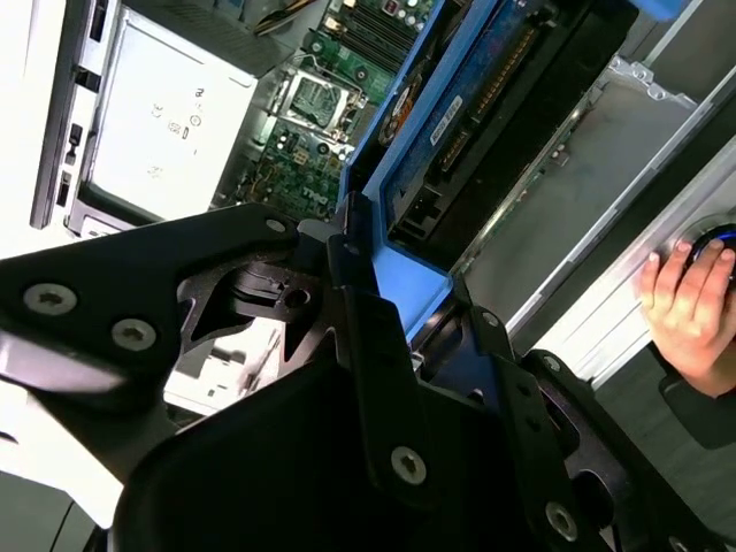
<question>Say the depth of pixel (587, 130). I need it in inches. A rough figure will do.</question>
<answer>about 16 in</answer>
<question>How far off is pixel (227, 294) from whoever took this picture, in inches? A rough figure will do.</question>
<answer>about 4 in</answer>
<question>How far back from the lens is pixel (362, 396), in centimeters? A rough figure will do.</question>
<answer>about 7 cm</answer>
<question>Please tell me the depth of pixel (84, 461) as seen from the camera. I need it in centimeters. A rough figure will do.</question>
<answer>about 6 cm</answer>
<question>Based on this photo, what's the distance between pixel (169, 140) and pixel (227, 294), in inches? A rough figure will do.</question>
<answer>about 9 in</answer>
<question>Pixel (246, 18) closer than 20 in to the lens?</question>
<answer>yep</answer>
